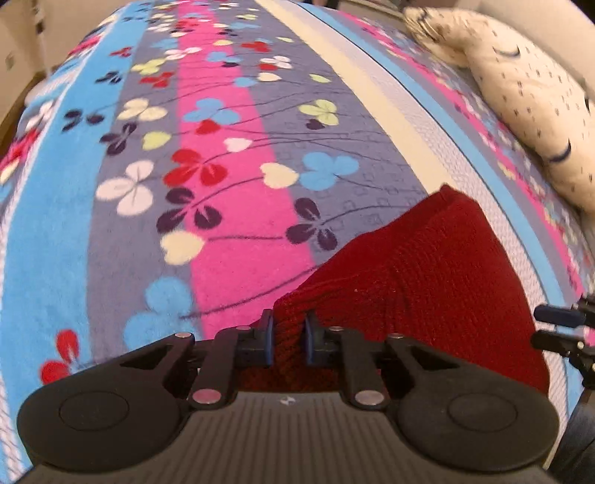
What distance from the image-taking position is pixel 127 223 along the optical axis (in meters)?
0.232

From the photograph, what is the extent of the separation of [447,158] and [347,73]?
0.287 metres

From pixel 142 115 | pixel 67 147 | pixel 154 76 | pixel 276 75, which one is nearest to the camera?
pixel 67 147

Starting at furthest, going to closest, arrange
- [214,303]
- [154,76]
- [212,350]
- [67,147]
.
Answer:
[154,76]
[67,147]
[214,303]
[212,350]

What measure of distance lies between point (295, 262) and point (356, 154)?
0.649ft

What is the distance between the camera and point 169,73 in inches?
14.83

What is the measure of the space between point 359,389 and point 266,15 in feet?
3.335

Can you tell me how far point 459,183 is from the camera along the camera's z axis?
1.320 ft

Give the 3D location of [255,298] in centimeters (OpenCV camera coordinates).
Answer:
(-2.9, 4.1, 22.9)

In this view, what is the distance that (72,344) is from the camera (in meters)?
0.164

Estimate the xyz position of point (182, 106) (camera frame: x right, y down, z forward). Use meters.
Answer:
(-0.152, -0.202, 0.336)

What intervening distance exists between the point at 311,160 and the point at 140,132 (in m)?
0.225

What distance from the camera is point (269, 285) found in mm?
237

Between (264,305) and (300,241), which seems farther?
(300,241)

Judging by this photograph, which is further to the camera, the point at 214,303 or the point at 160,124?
the point at 160,124

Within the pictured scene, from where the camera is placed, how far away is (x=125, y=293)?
0.656 feet

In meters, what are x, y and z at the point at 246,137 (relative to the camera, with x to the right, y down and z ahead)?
(-0.054, -0.140, 0.329)

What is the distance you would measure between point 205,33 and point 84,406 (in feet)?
2.425

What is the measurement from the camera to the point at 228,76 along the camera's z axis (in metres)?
0.401

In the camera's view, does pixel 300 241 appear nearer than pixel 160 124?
Yes

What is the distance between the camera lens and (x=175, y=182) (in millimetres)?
269

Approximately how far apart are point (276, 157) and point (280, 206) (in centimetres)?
7.6

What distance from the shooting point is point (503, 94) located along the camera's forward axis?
70.1 centimetres
